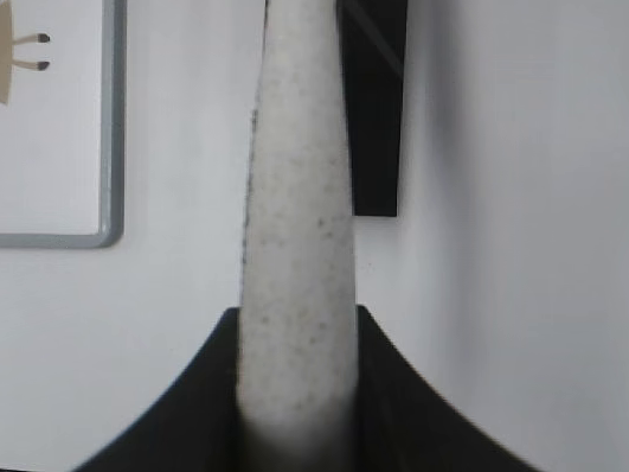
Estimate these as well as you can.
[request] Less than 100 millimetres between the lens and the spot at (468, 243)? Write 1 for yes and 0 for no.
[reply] 0
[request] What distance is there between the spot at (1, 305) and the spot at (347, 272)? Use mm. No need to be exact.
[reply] 319 millimetres
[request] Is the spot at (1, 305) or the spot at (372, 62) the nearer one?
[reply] The spot at (372, 62)
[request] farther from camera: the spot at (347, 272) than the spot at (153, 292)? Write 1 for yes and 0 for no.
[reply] 0
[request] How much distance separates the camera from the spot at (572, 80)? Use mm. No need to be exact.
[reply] 318 millimetres
